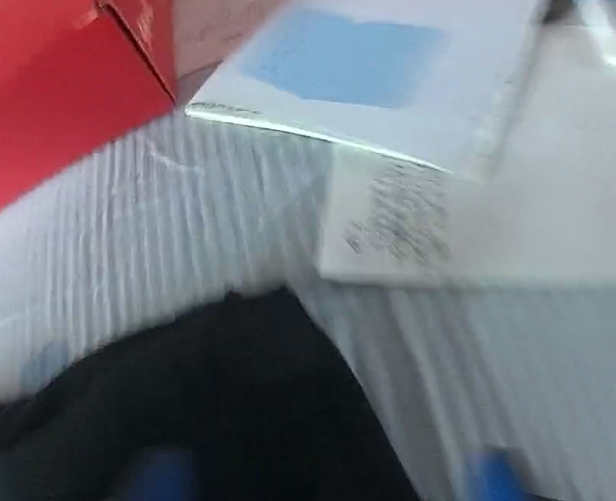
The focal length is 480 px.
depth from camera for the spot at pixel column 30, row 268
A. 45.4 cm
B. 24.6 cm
B
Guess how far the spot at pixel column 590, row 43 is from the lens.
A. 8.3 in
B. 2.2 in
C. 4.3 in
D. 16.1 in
A
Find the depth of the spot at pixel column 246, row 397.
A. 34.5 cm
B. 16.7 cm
B
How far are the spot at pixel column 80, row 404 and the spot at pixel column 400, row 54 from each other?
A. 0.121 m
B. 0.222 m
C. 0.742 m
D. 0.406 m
B
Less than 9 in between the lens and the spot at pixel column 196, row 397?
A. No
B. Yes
B
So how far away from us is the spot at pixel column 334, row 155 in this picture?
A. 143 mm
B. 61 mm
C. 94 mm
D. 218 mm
D
